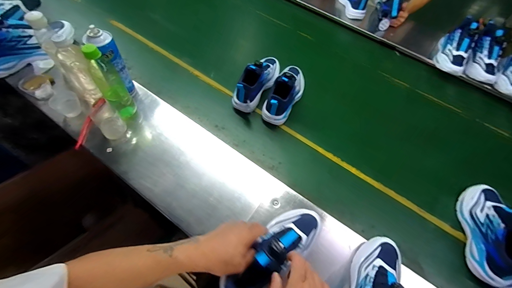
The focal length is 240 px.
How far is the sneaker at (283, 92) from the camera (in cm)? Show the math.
Edges: (298, 67), (270, 123)
Actual span across the line of sight ≈ 20.0 cm
Span in the image = √((298 − 270)² + (123 − 67)²) = 63 px
Distance = focal length × actual span / span in the image = 240 × 20.0 / 63 = 76.2 cm
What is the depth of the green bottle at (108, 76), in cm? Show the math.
Edges: (86, 43), (131, 116)
Actual span across the line of sight ≈ 22.1 cm
Span in the image = √((131 − 86)² + (116 − 43)²) = 86 px
Distance = focal length × actual span / span in the image = 240 × 22.1 / 86 = 61.7 cm
